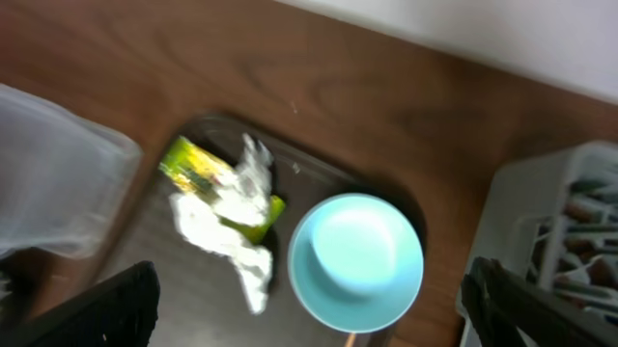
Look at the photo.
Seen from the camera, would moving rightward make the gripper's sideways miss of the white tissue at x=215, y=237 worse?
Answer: Yes
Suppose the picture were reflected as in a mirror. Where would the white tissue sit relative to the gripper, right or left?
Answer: Right
